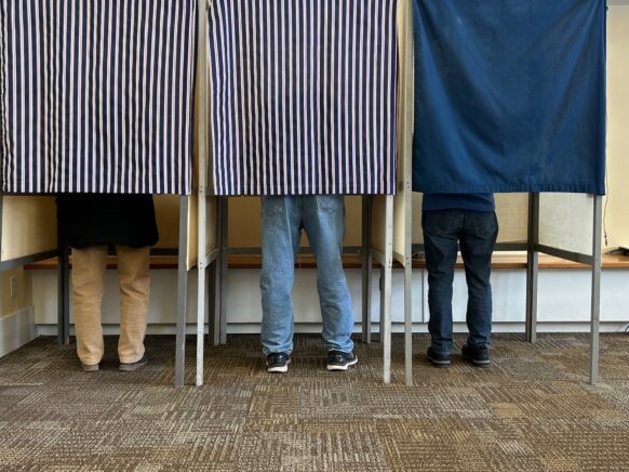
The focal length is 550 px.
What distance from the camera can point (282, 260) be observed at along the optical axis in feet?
8.61

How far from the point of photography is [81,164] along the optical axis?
2368mm

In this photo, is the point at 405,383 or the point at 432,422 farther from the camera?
the point at 405,383

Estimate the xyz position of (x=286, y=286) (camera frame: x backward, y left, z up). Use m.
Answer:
(-2.64, 0.13, -0.24)

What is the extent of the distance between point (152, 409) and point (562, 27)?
2.36 metres

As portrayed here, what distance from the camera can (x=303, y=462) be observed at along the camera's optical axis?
68.6 inches

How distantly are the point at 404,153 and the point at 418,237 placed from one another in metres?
1.14

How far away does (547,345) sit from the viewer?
126 inches

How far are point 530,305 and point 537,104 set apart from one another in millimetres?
1366

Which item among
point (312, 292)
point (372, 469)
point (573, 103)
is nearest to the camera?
point (372, 469)

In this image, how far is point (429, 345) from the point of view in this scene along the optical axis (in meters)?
3.12

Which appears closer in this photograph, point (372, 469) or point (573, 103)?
point (372, 469)

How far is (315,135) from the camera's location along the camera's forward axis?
2.39 meters

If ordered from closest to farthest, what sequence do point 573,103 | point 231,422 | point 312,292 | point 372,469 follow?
point 372,469
point 231,422
point 573,103
point 312,292

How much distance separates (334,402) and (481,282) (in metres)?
1.03

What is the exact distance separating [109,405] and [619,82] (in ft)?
12.0

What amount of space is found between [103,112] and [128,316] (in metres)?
1.00

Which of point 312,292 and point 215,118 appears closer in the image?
point 215,118

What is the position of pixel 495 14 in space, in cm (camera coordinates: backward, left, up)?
(-236, -80, 98)

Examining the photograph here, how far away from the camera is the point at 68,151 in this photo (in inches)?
93.1

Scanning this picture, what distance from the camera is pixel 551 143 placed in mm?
2434

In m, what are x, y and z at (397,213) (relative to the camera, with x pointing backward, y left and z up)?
(-2.58, -0.39, 0.11)

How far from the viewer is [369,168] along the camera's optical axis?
2408mm
